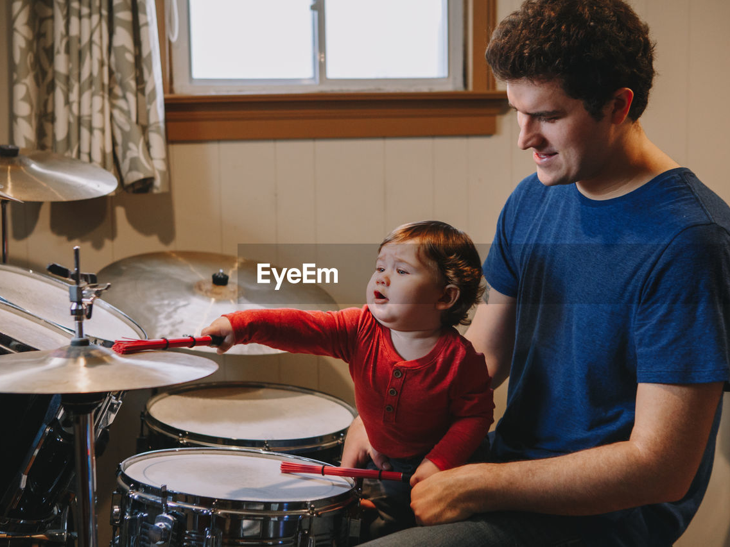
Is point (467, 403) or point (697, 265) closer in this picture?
point (697, 265)

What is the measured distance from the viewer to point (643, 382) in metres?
0.87

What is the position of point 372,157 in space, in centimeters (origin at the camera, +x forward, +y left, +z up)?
(182, -2, 31)

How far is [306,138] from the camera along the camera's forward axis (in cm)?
179

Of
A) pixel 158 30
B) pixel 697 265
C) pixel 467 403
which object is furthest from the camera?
pixel 158 30

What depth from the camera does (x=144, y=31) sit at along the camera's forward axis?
162 centimetres

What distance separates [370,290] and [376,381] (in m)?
0.14

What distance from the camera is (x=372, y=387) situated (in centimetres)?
107

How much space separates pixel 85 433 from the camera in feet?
2.99

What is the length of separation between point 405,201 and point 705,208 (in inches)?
40.3

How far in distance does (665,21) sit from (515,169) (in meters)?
0.56

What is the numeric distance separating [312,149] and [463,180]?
418mm

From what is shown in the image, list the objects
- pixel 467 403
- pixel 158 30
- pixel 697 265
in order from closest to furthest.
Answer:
pixel 697 265, pixel 467 403, pixel 158 30

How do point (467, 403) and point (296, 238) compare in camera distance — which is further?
point (296, 238)

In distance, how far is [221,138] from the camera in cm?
176

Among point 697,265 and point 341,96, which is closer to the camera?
point 697,265

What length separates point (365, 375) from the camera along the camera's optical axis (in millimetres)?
1079

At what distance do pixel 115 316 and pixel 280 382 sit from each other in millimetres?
609

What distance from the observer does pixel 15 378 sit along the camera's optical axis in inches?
30.6

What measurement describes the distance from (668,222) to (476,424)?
398 millimetres

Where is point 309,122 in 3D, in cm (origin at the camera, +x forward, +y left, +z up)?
(178, 15, 40)

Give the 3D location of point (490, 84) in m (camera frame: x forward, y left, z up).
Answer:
(1.83, -0.34, 0.51)

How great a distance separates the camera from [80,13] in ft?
5.29
